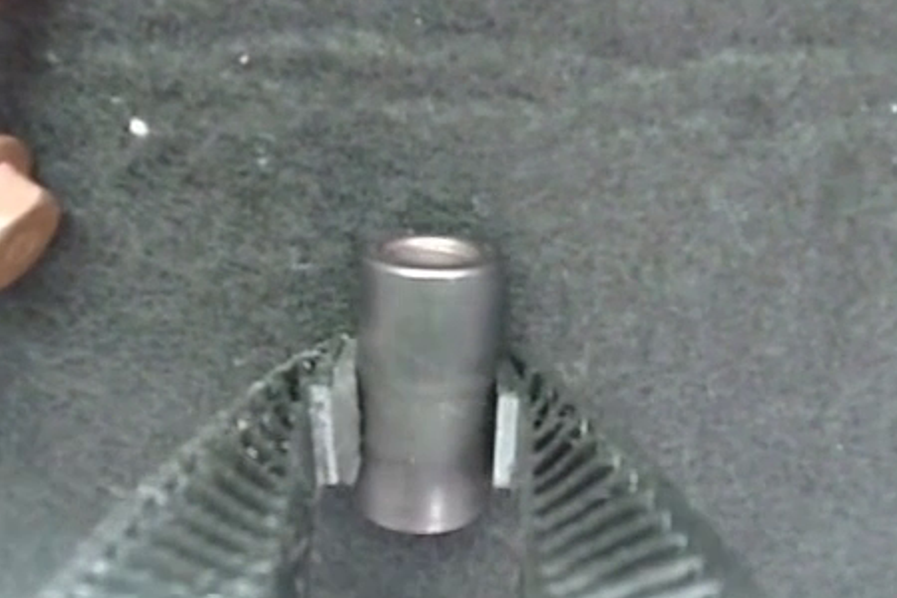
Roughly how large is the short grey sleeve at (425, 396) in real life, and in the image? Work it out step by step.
Physical span ≈ 3.8 cm
Opposite edges: (416, 533), (436, 235)
Span in pixels = √((436 − 416)² + (533 − 235)²) = 299 px
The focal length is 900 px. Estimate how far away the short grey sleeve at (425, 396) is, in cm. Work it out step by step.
Distance = focal length × physical span ÷ span in pixels = 900 × 3.8 ÷ 299 = 11.4 cm
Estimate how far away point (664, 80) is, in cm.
10.9
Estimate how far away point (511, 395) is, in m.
0.113
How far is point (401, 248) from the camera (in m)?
0.110
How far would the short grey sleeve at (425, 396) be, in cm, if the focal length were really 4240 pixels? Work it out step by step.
Distance = focal length × physical span ÷ span in pixels = 4240 × 3.8 ÷ 299 = 53.9 cm
